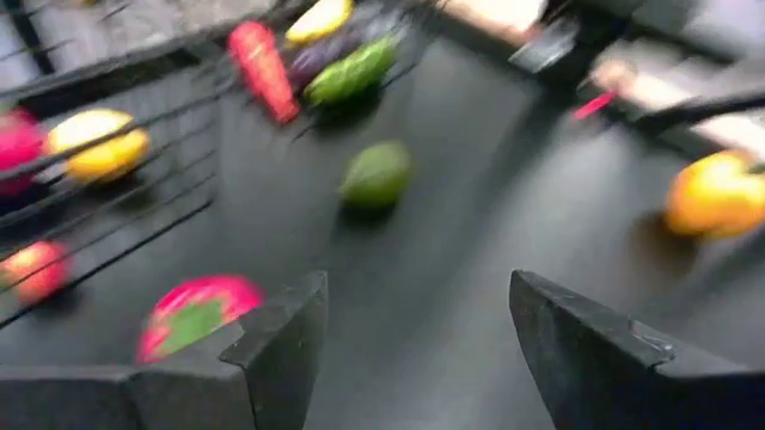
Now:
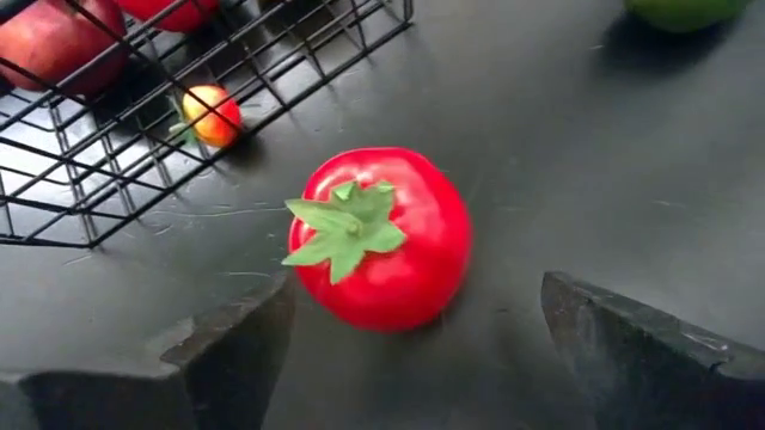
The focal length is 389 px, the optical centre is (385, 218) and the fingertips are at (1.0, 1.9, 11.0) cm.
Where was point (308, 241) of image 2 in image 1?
[166, 339]
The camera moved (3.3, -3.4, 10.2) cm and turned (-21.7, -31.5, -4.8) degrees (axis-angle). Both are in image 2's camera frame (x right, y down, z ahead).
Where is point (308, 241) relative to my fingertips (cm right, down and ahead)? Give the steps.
In image 1: (166, 339)
Lens distortion: small
With the camera's turn undone = (166, 339) rotated by (21.7, 31.5, 4.8) degrees = (402, 172)
Parallax in x = 402 - 308 = 94 px
Pixels from centre = 402 - 385 = 17 px
Depth = (focal length · move right - pixels from centre · move ahead) / parallax = (389 · 3.3 - 17 · 10.2) / 94 = (1283.7 - 173.4) / 94 = 1110.3 / 94 = 11.8 cm
Right of the camera = (x - centre x) · depth / focal length = (308 - 385) · 11.8 / 389 = -2.3 cm
Down from the camera = (y - centre y) · depth / focal length = (241 - 218) · 11.8 / 389 = 0.7 cm
From the fingertips = (right, down, depth) - fingertips = (-2.3, 0.7, 11.8) - (1.0, 1.9, 11.0) = (-3.3, -1.2, 0.8) cm
Between the fingers? maybe
